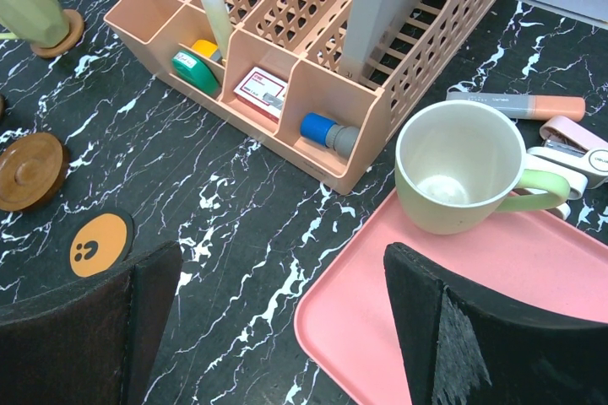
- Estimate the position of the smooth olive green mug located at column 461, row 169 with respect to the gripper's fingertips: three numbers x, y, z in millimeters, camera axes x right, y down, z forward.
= (148, -50, 166)
